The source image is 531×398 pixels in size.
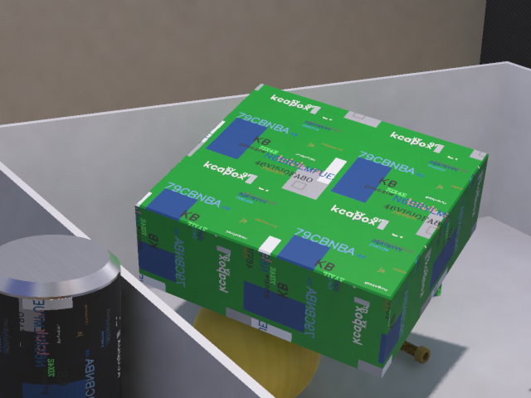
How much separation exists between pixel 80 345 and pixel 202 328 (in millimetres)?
147

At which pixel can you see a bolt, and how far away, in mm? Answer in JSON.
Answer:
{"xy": [416, 351], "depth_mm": 638}

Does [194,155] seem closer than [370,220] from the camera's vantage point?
No

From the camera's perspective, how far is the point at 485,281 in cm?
74.8

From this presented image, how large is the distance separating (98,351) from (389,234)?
15.7cm

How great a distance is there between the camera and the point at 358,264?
19.99 inches

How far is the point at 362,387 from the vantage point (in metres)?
0.614

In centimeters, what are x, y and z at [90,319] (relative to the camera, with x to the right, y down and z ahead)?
(-6.4, 4.4, 42.3)

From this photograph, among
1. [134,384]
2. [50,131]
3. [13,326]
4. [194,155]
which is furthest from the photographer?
[50,131]

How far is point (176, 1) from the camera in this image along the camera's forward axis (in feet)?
11.747

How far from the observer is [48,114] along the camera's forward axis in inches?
134.98

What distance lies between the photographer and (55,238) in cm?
45.3

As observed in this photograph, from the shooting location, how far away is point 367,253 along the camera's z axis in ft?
1.687

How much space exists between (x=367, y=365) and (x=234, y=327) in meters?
0.072

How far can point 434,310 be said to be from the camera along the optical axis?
0.705 metres

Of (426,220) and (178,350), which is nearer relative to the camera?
(178,350)

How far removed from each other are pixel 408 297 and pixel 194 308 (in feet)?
0.681

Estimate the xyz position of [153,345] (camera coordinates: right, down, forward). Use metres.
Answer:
(-0.043, 0.056, 0.439)
